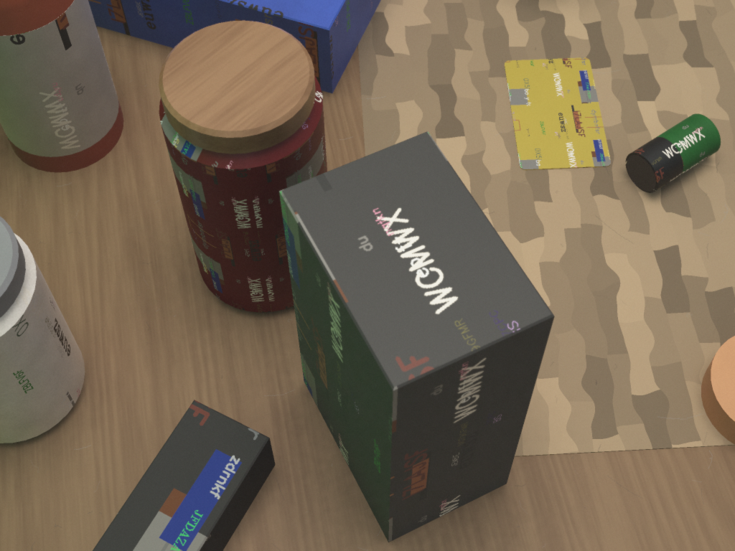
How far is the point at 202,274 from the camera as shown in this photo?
57.9 centimetres

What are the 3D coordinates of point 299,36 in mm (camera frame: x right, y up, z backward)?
(-40, 140, -632)

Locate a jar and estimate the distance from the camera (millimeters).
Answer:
(241, 151), 464 millimeters

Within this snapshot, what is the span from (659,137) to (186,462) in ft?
1.059

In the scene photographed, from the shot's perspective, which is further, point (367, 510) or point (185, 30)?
point (185, 30)

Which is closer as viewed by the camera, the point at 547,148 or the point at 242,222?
the point at 242,222

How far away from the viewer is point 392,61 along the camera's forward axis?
67.8cm

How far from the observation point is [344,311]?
1.293 ft

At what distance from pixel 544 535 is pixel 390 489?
0.342 ft

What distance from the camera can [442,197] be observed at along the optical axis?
1.360 feet

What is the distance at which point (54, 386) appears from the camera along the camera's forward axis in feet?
1.714

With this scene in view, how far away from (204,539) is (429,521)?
10.9cm

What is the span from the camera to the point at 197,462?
50.1 centimetres

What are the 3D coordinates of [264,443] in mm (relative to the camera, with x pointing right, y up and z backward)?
(-48, -79, -506)

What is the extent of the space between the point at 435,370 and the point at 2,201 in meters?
0.350

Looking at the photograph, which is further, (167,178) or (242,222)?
(167,178)

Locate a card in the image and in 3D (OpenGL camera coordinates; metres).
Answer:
[556, 114], at (0.115, 0.098, -0.654)

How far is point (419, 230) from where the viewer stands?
1.334ft

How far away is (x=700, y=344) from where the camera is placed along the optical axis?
571 mm
